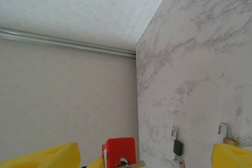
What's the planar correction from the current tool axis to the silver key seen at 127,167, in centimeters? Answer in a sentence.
Lining up the fingers on the silver key seen at 127,167 means moving them 1.2 centimeters left and 2.7 centimeters down.
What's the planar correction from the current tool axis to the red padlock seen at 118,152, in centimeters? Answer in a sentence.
Lining up the fingers on the red padlock seen at 118,152 means moving them 1.9 centimeters left and 2.5 centimeters down.
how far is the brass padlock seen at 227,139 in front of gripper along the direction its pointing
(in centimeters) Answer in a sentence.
Looking down the gripper's axis, the fingertips are behind the brass padlock seen at 227,139 by 15.2 centimeters.
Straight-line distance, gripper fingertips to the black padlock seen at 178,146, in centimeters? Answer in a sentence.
Distance from the claw tips to the black padlock seen at 178,146 is estimated at 34.4 centimeters.
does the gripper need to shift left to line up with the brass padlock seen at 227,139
no
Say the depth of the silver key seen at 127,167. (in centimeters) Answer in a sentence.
The silver key seen at 127,167 has a depth from the camera of 11.7 centimeters.
